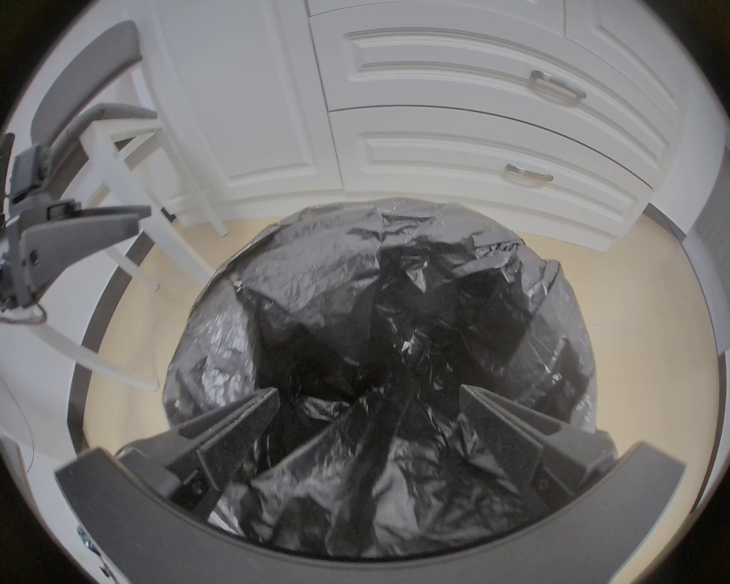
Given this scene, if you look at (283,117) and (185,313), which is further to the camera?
(185,313)

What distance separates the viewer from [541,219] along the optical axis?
36.4 cm

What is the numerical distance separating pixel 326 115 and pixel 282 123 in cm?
9.6

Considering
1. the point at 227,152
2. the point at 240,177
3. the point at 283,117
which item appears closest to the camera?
the point at 283,117

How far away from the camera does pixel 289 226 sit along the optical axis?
112mm

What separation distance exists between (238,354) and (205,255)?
0.637 metres

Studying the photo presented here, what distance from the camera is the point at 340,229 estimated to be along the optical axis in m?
0.104

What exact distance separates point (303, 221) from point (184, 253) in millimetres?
246

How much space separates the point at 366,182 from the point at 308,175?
0.461 ft

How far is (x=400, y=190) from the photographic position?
16.09 inches

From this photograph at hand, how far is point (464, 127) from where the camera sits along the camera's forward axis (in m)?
0.261

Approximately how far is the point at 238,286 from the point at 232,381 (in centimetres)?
5.5

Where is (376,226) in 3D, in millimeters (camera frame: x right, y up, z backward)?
(7, 35, -103)

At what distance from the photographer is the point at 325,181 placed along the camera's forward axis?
421 mm

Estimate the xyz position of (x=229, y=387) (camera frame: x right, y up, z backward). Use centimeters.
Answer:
(-7.6, -5.3, -9.0)

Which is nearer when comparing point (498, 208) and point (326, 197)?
point (498, 208)

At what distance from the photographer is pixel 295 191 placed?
457mm

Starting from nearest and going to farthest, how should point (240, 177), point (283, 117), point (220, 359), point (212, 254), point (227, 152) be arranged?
point (220, 359), point (283, 117), point (227, 152), point (240, 177), point (212, 254)

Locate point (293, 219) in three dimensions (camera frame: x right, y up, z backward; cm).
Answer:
(-4.5, 4.6, -11.5)

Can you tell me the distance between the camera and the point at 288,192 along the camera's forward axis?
46.1cm

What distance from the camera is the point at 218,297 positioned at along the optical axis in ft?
0.341

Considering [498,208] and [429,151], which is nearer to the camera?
[429,151]

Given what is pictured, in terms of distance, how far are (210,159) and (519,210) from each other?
0.795m
